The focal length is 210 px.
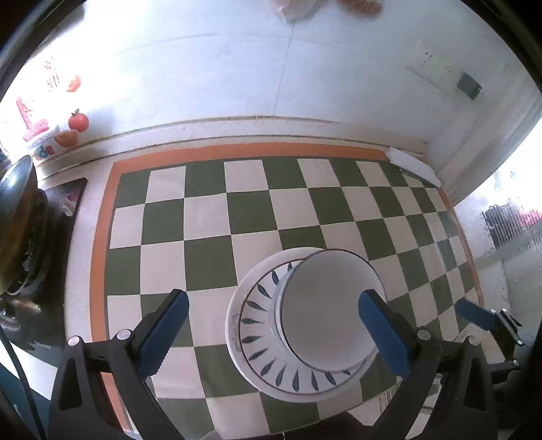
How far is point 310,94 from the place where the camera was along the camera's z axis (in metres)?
0.361

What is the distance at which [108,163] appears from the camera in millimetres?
336

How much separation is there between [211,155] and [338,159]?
27.4 centimetres

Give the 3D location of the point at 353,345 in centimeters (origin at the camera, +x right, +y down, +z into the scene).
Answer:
(7.3, 10.5, 15.9)

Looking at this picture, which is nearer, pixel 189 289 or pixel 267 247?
pixel 189 289

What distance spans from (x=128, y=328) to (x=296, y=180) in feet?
1.254

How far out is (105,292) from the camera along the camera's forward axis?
23.4cm

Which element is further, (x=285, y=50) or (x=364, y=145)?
(x=364, y=145)

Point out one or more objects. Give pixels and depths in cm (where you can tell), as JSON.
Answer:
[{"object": "dark wok", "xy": [17, 220]}, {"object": "white block", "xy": [413, 166], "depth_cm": 47.0}]

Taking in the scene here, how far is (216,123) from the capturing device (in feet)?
1.235

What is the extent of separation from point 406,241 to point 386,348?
37.3 centimetres

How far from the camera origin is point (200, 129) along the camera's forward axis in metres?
0.377

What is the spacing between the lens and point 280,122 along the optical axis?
1.337 ft

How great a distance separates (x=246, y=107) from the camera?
0.369m

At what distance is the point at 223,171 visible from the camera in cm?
36.7

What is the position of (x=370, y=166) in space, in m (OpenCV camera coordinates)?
(0.236, -0.154, 0.451)

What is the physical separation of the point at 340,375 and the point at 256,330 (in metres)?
0.127

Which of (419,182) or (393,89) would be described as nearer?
(393,89)
